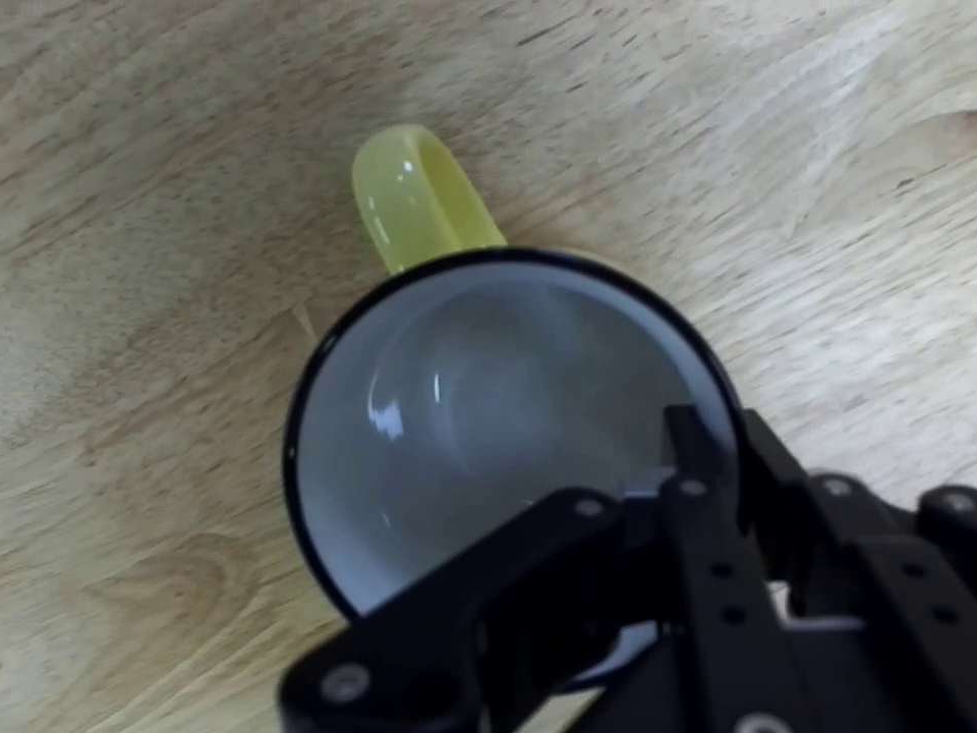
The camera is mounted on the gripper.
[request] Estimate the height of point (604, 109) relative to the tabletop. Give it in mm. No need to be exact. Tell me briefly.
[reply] Its height is 0 mm.
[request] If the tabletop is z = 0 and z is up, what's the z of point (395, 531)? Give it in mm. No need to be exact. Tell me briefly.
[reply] Its height is 62 mm.
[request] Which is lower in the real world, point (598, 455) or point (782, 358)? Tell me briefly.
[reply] Point (782, 358) is lower.
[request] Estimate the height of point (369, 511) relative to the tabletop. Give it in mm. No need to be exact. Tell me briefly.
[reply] It's 65 mm up.
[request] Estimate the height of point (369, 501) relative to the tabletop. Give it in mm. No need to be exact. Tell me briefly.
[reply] It's 64 mm up.
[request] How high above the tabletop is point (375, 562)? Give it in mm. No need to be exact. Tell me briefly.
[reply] Its height is 70 mm.
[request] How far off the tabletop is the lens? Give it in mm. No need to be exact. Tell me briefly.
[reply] The camera is at 236 mm.
